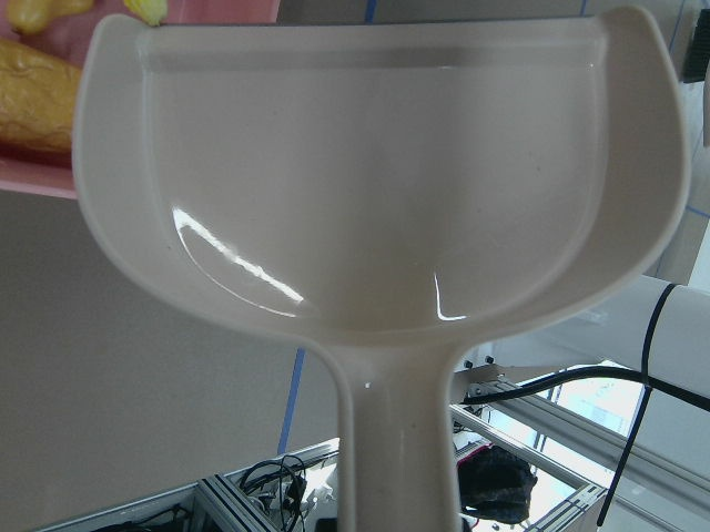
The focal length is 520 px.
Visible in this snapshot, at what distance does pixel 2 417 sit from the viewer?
35.1cm

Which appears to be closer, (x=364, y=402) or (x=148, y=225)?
(x=364, y=402)

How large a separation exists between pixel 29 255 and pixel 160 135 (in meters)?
0.190

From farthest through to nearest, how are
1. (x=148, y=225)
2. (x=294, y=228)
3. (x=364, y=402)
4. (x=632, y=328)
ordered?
(x=632, y=328), (x=294, y=228), (x=148, y=225), (x=364, y=402)

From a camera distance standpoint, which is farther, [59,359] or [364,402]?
[59,359]

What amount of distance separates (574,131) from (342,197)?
3.89 inches

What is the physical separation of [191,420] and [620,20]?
43.2 cm

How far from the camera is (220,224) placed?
0.208 meters

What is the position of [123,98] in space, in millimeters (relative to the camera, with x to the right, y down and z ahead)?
(-89, -66, 198)

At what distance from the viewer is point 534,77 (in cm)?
21.2

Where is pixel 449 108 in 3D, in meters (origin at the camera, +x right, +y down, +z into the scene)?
(0.039, -0.067, 0.213)

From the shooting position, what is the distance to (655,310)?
2.048ft

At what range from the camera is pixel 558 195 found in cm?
20.8

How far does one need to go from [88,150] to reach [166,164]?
0.034 metres

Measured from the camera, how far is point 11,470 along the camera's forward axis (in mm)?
364

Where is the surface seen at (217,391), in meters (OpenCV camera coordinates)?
(-0.126, 0.113, 0.475)

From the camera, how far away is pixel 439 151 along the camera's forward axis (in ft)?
0.700

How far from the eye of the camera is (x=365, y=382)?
141 mm

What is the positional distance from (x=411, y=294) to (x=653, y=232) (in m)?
0.088

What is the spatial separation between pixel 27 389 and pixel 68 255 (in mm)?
99

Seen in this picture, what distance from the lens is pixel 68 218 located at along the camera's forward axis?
346mm

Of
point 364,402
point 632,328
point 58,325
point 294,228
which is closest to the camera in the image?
point 364,402

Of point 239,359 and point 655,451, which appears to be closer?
point 239,359
